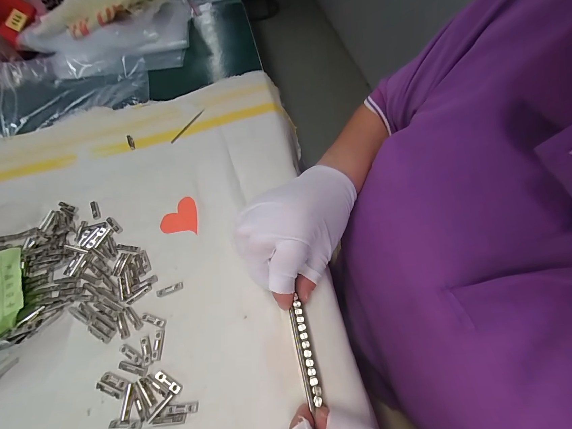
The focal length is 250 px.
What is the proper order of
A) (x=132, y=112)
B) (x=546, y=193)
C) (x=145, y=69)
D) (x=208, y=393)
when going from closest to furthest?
(x=546, y=193) < (x=208, y=393) < (x=132, y=112) < (x=145, y=69)

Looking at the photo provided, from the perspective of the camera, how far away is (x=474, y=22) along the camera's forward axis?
0.19 m

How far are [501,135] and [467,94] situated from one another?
4.0 cm

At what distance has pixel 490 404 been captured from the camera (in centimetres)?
15.2

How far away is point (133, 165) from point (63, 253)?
12.1cm

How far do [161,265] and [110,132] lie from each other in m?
0.21

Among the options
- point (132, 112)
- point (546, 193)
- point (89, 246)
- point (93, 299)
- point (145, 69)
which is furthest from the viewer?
point (145, 69)

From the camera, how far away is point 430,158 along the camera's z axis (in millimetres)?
201

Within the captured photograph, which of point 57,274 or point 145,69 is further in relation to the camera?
point 145,69

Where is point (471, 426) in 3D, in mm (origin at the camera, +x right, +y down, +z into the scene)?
(119, 136, 162)

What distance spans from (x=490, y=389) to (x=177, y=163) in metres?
0.34

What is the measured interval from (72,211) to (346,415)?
33.4 cm

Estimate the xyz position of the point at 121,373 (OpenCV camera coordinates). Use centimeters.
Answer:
(-13.5, 13.0, 20.6)

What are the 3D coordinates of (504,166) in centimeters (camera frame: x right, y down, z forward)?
(14.1, -3.1, 16.3)

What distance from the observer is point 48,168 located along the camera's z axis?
0.32 m

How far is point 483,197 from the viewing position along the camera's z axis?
0.556ft

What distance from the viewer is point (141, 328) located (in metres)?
0.22

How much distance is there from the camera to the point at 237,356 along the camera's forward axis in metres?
0.21

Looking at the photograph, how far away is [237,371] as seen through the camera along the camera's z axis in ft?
0.67

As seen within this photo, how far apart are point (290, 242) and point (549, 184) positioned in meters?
0.16

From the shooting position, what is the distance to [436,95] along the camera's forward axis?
0.683 feet

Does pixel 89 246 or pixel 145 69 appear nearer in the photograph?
pixel 89 246

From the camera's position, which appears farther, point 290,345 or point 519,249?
point 290,345
